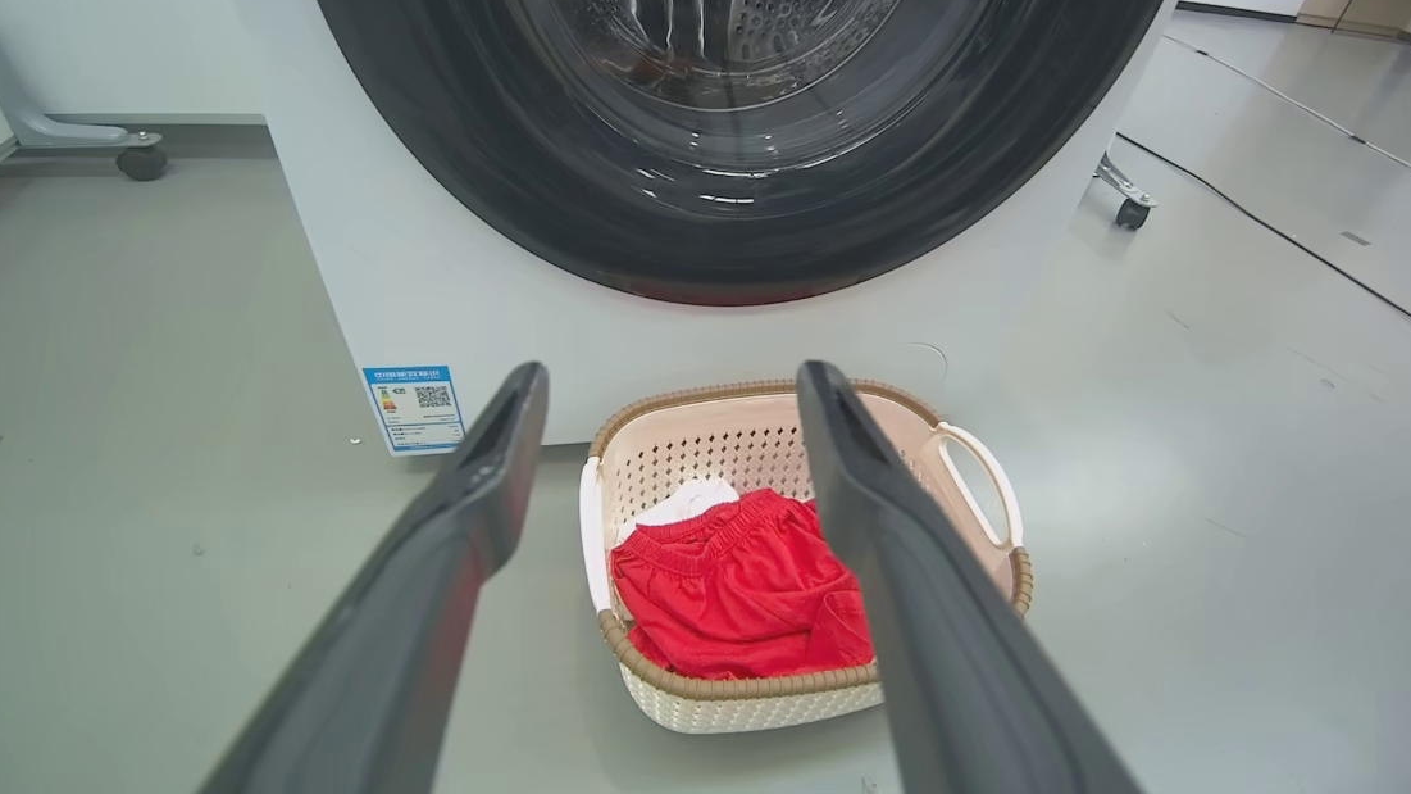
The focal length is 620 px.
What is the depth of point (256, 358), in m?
0.721
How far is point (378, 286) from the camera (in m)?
0.477
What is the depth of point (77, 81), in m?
1.000
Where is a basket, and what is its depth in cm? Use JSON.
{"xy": [719, 430], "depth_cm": 53.2}
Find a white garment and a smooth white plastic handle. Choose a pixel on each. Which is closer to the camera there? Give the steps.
White garment: pixel (708, 490), depth ≈ 55.7 cm
Smooth white plastic handle: pixel (947, 430), depth ≈ 49.3 cm
Comparison: 49.3 < 55.7
Closer: smooth white plastic handle
